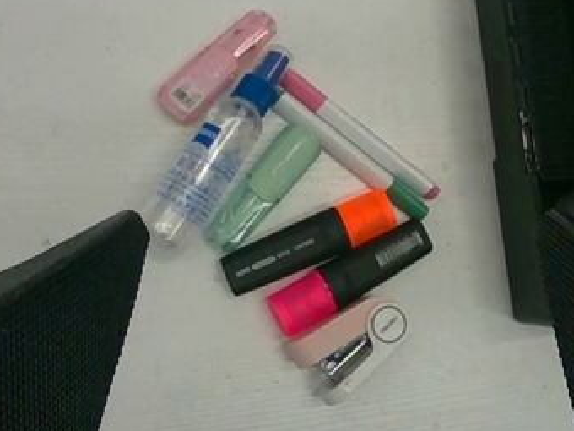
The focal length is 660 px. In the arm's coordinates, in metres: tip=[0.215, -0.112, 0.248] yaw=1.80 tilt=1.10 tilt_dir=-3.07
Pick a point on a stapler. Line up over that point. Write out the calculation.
Stapler: at (346, 349)
Where the gripper would land: (220, 285)
Error right in the picture ≈ 0.070 m
Error up in the picture ≈ -0.035 m
Picture right, in the arm's axes = (cos(yaw), sin(yaw)) = (cos(1.80), sin(1.80)) = (-0.227, 0.974)
Picture up, in the arm's axes = (-sin(yaw), cos(yaw)) = (-0.974, -0.227)
Move = error right × picture right + error up × picture up = 0.070 × (-0.227, 0.974) + (-0.035) × (-0.974, -0.227) = (0.018, 0.076) m
Goal = tip + move = (0.215, -0.112) + (0.018, 0.076) = (0.233, -0.036) m
Length of the move = √(0.018² + 0.076²) = 0.078 m
Lined up before moving (within 0.02 m)? 0.078 ≥ 0.02, so no
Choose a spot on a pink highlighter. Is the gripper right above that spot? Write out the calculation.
Pink highlighter: at (203, 78)
Where the gripper would land: (220, 285)
Error right in the picture ≈ -0.017 m
Error up in the picture ≈ 0.115 m
Picture right, in the arm's axes = (cos(yaw), sin(yaw)) = (cos(1.80), sin(1.80)) = (-0.227, 0.974)
Picture up, in the arm's axes = (-sin(yaw), cos(yaw)) = (-0.974, -0.227)
Move = error right × picture right + error up × picture up = -0.017 × (-0.227, 0.974) + 0.115 × (-0.974, -0.227) = (-0.108, -0.043) m
Goal = tip + move = (0.215, -0.112) + (-0.108, -0.043) = (0.107, -0.155) m
Length of the move = √((-0.108)² + (-0.043)²) = 0.116 m
Lined up (within 0.02 m)? 0.116 ≥ 0.02, so no
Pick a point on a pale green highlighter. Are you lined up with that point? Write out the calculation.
Pale green highlighter: at (294, 149)
Where the gripper would land: (220, 285)
Error right in the picture ≈ 0.038 m
Error up in the picture ≈ 0.078 m
Picture right, in the arm's axes = (cos(yaw), sin(yaw)) = (cos(1.80), sin(1.80)) = (-0.227, 0.974)
Picture up, in the arm's axes = (-sin(yaw), cos(yaw)) = (-0.974, -0.227)
Move = error right × picture right + error up × picture up = 0.038 × (-0.227, 0.974) + 0.078 × (-0.974, -0.227) = (-0.085, 0.019) m
Goal = tip + move = (0.215, -0.112) + (-0.085, 0.019) = (0.130, -0.093) m
Length of the move = √((-0.085)² + 0.019²) = 0.087 m
Lined up (within 0.02 m)? 0.087 ≥ 0.02, so no
